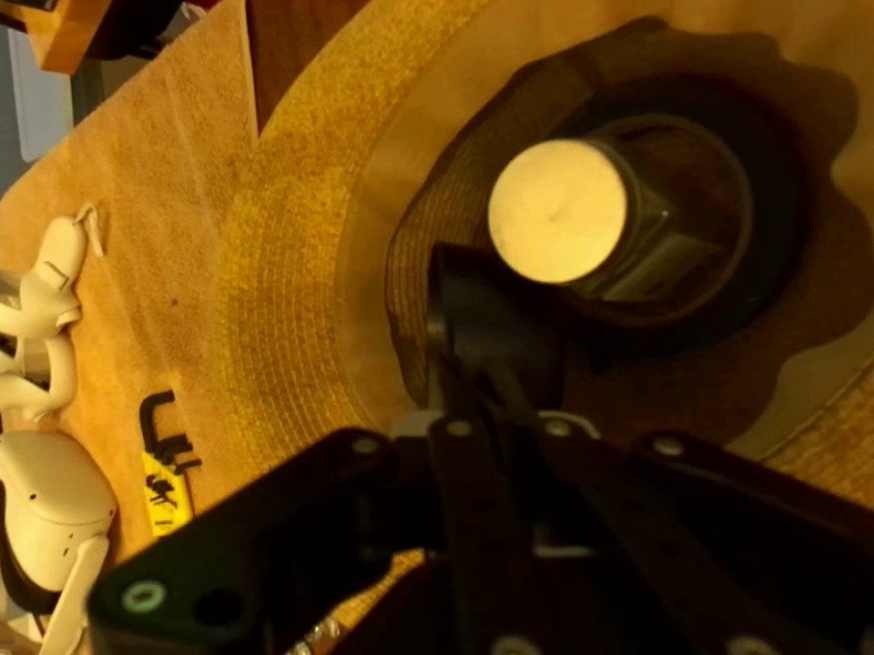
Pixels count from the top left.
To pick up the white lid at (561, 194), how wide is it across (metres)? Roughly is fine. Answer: The white lid at (561, 194): about 0.04 m.
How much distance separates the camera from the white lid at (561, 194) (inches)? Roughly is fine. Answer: Somewhere near 8 in.
